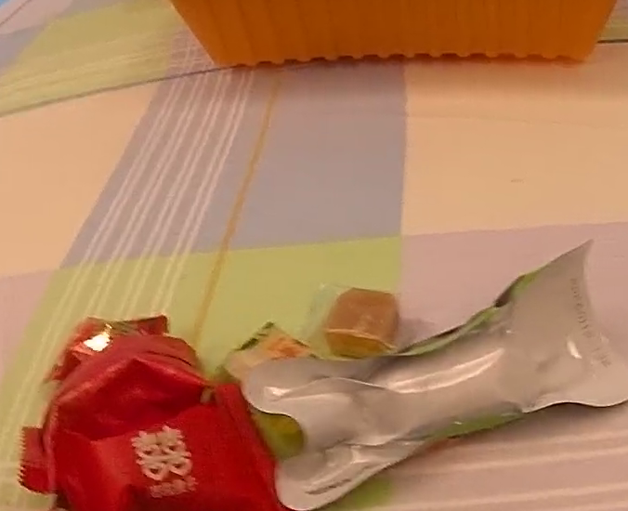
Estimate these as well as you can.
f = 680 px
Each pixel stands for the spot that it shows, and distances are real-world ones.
Q1. How distant is the spot at (516,381) from the spot at (494,413)?
A1. 1.1 centimeters

Q2. distance camera the spot at (421,336)
(A) 32.5 centimeters
(B) 22.5 centimeters
(C) 15.5 centimeters
(D) 47.1 centimeters
A2. (B) 22.5 centimeters

Q3. If I'm looking through this camera, how far away is the spot at (255,335)?
(A) 43.2 centimeters
(B) 22.2 centimeters
A3. (B) 22.2 centimeters

